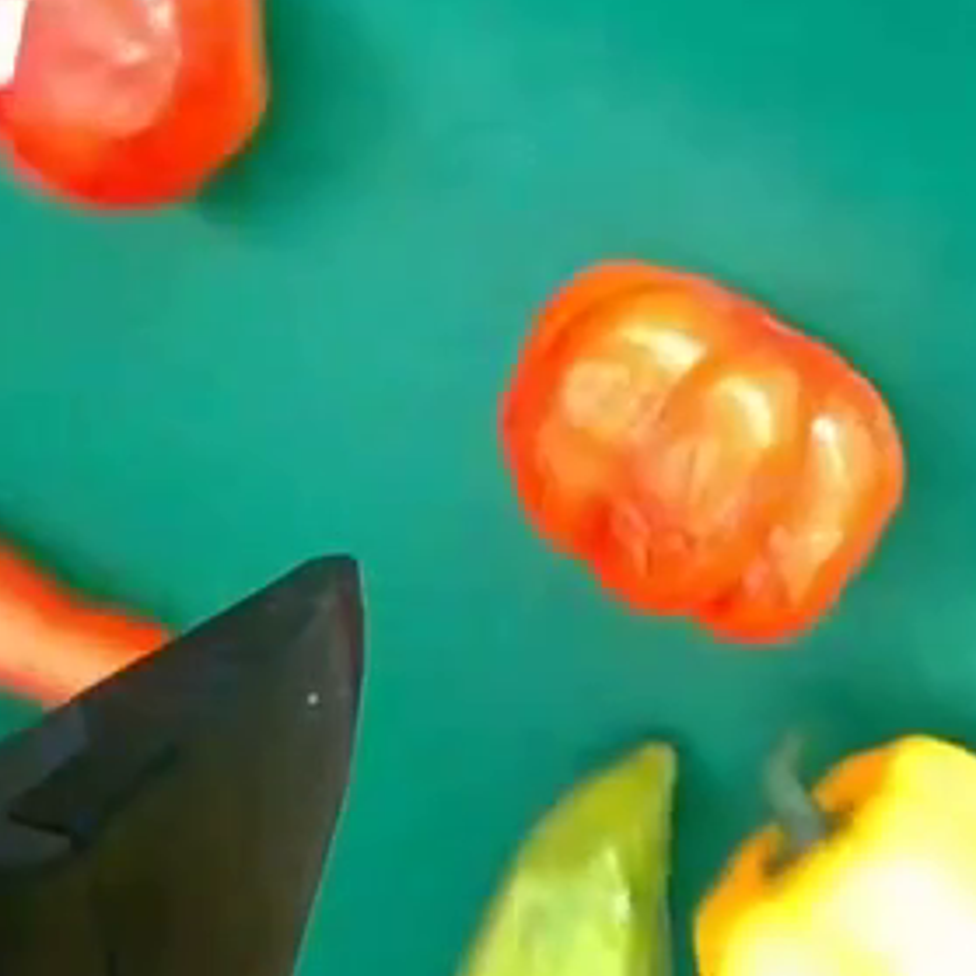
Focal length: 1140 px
Operator: To pick up the red ribbed pepper, how wide is it across in centimetres? Reply in plain English.
Robot: Around 7.7 centimeters across.
